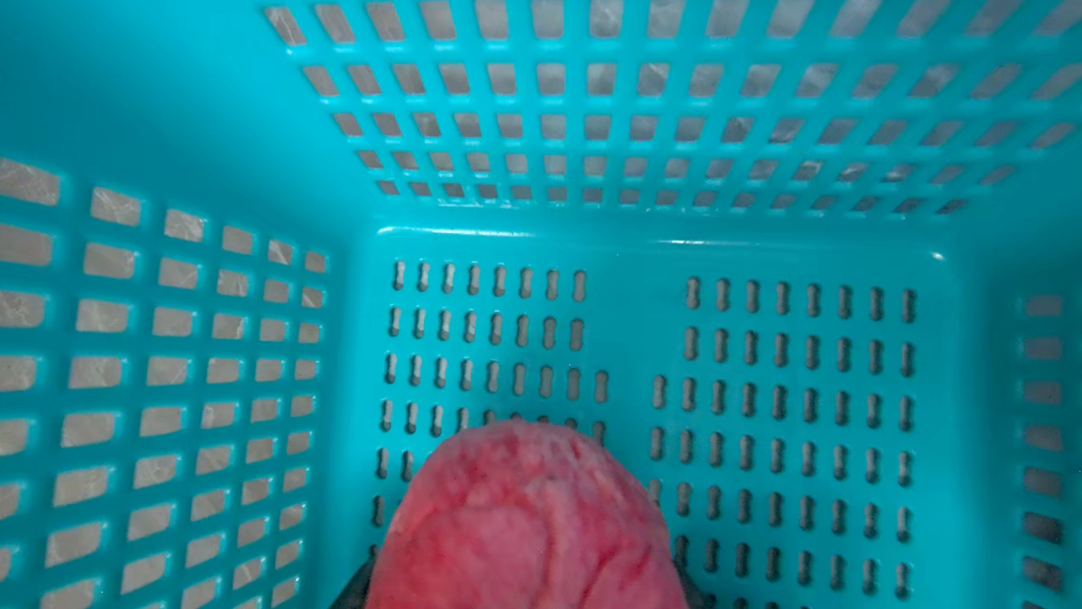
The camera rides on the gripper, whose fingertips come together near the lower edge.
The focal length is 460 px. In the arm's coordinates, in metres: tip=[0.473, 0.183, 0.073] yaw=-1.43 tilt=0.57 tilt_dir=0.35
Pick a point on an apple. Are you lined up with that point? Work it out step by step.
Apple: pixel (520, 586)
Going straight down, the gripper lands at: (526, 590)
Offset right in the image ≈ 0.003 m
Offset up in the image ≈ 0.013 m
Image right, in the arm's axes = (cos(yaw), sin(yaw)) = (cos(-1.43), sin(-1.43)) = (0.140, -0.990)
Image up, in the arm's axes = (-sin(yaw), cos(yaw)) = (0.990, 0.140)
Move = offset right × image right + offset up × image up = 0.003 × (0.140, -0.990) + 0.013 × (0.990, 0.140) = (0.013, -0.001) m
New position = tip + move = (0.473, 0.183) + (0.013, -0.001) = (0.486, 0.182) m
Length of the move = √(0.013² + (-0.001)²) = 0.013 m
Lined up (within 0.02 m)? 0.013 < 0.02, so yes
